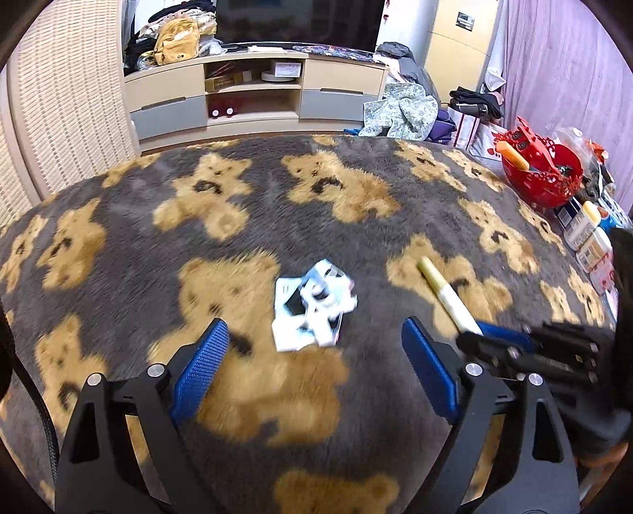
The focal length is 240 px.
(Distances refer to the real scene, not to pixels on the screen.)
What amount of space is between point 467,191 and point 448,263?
16.6 centimetres

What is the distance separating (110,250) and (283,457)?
8.15 inches

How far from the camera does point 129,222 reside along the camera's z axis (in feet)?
0.59

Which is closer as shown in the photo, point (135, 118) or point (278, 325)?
point (278, 325)

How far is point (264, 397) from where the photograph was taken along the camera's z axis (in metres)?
0.11

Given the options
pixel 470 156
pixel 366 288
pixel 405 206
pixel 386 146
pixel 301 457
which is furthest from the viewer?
pixel 470 156

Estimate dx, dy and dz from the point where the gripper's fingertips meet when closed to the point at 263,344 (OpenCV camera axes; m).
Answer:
(-0.031, 0.018, 0.004)

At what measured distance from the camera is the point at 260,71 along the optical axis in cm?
104.8

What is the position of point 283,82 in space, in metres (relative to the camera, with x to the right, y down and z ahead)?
(-0.184, -0.927, 1.066)

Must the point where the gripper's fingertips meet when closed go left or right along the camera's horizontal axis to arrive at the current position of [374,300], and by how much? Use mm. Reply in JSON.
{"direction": "right", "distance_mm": 40}

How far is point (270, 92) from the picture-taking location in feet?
3.67

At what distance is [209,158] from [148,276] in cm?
16.9

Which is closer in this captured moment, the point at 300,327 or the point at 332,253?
the point at 300,327

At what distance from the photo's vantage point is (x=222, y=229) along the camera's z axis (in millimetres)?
188

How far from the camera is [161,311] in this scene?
0.14 meters

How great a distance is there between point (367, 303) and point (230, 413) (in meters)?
0.11

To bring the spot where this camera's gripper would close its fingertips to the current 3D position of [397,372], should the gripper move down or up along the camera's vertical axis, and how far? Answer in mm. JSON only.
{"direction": "down", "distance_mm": 37}

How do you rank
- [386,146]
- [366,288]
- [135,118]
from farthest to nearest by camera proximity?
[135,118] → [386,146] → [366,288]

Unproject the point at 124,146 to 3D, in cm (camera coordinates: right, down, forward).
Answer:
(-67.5, -38.0, 59.1)

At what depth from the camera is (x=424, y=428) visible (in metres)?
0.11

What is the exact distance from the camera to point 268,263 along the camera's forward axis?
172mm

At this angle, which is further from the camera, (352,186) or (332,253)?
(352,186)

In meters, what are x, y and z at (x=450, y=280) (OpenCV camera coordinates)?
(0.111, 0.022, 0.181)

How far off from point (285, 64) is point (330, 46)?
0.46 meters

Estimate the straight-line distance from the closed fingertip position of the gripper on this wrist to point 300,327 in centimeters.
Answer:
1.2

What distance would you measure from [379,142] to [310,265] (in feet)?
0.85

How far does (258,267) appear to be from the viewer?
16.9 cm
